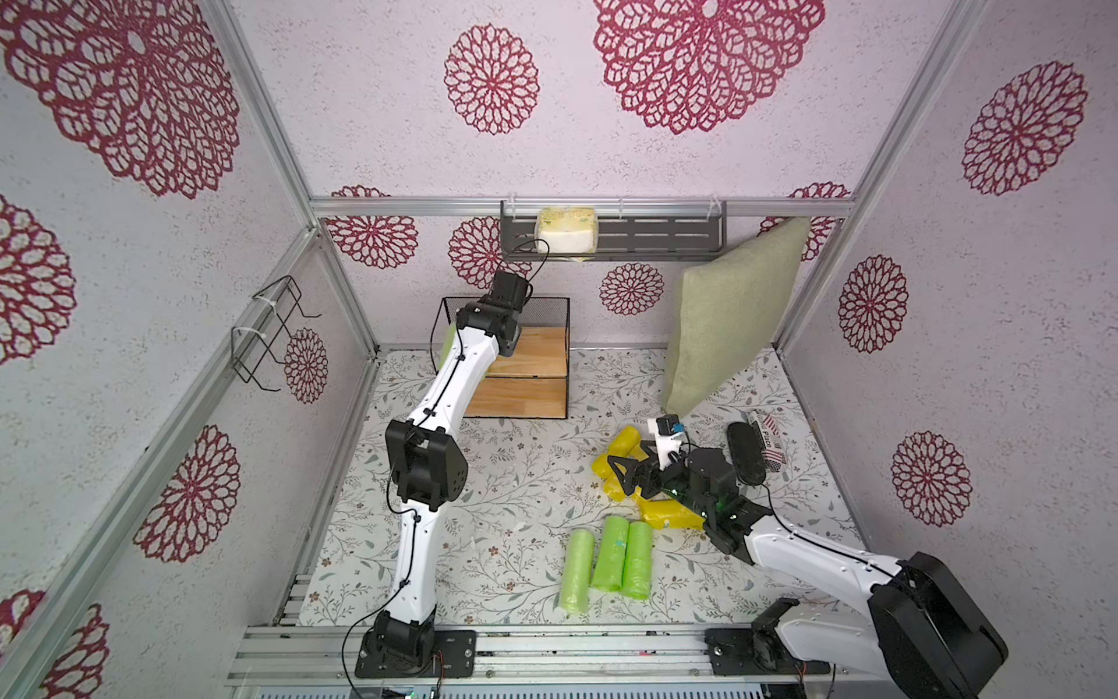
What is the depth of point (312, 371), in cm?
99.1
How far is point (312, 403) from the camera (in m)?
0.996
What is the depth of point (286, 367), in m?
0.906
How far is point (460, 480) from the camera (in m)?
0.634
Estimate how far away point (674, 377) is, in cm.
100.2
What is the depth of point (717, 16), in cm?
71.3
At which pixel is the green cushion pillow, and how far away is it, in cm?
(732, 302), 85.9 cm
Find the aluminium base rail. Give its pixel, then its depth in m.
(503, 654), 0.767 m
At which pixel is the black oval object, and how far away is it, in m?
(749, 435), 1.033 m
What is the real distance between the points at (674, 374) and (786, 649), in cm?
55.2
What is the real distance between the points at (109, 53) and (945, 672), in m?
1.155
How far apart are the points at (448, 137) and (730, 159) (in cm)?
57.2
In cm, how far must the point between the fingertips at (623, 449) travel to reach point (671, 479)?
12.8
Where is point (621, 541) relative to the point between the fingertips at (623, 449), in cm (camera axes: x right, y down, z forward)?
-0.5, 18.0, 0.6
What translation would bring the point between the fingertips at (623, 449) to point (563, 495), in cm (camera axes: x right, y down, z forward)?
-11.5, 11.7, 11.4
